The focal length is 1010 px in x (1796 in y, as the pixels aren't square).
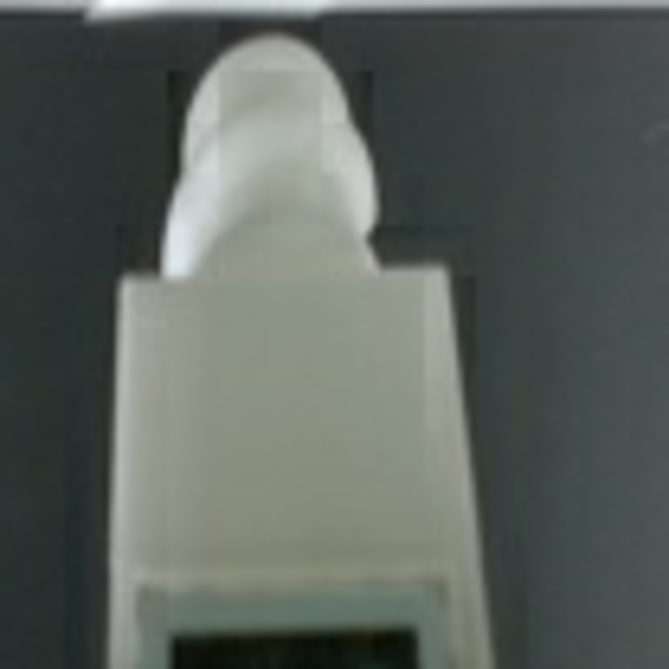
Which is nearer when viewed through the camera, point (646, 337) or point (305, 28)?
point (305, 28)

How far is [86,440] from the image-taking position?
294mm

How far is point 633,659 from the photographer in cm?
34.4

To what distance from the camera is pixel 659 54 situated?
0.877ft

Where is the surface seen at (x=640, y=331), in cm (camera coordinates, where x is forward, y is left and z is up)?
(29.6, -8.5, 0.0)

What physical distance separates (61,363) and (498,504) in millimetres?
134

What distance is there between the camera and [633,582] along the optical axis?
1.088 ft

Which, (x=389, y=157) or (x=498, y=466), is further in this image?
(x=498, y=466)

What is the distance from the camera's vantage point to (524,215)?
0.917ft

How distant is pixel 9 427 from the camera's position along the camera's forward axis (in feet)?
0.95

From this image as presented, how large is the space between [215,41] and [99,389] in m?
0.07

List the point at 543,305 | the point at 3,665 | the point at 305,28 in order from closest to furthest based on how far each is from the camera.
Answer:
the point at 305,28 < the point at 543,305 < the point at 3,665

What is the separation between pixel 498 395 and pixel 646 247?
0.04m

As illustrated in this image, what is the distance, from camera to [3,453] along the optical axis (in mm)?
293

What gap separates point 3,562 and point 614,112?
0.19 meters

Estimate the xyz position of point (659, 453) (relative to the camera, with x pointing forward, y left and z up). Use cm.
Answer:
(31.3, -9.6, -2.0)

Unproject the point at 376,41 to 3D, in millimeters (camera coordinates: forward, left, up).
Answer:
(258, -10, 41)

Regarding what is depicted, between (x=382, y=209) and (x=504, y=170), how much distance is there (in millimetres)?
32

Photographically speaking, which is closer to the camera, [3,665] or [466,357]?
[466,357]

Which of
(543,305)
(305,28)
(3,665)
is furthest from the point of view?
(3,665)

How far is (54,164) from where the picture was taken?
0.26 metres

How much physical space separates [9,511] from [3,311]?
1.68 inches

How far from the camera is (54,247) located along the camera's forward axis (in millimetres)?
270
